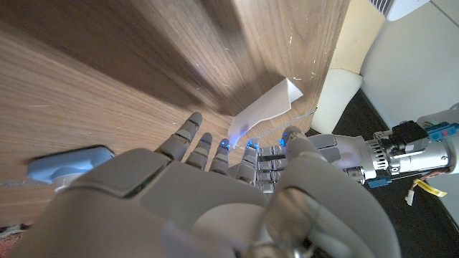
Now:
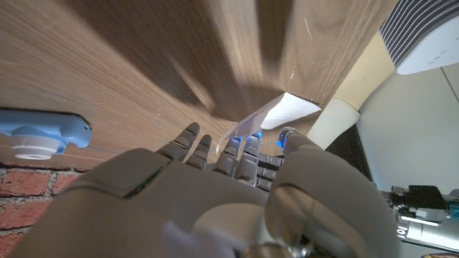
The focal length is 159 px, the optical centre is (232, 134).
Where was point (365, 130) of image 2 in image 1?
[372, 91]
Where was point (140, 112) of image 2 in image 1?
[157, 126]
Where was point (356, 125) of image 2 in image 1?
[361, 89]
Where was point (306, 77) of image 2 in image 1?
[304, 37]
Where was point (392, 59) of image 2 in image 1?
[379, 9]
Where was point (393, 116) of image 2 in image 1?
[397, 66]
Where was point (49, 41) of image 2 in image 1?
[71, 71]
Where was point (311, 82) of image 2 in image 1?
[310, 41]
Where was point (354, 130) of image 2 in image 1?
[361, 94]
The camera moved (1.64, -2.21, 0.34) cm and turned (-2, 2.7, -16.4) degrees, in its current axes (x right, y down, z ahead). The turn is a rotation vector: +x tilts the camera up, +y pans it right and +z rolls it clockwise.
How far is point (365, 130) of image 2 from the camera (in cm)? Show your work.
In image 1: (372, 91)
Lens distortion: small
Without the rotation = (372, 91) rotated by (2, -2.7, 16.4) degrees = (367, 126)
Shift in y = 126 − 130 = -4 px, too small to triangulate
Depth ≈ 163.1 cm
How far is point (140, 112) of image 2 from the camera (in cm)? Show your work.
In image 1: (157, 126)
Lens distortion: small
Without the rotation = (157, 126) rotated by (2, -2.7, 16.4) degrees = (154, 98)
Shift in x = 154 − 140 = 14 px
Pixels from centre = 154 − 232 = -78 px
Depth = (focal length × move right − pixels from centre × move ahead) / shift = (159 × 1.64 − (-78) × 0.34) / 14 = (260.76 − (-26.52)) / 14 = 287.28 / 14 = 20.5 cm
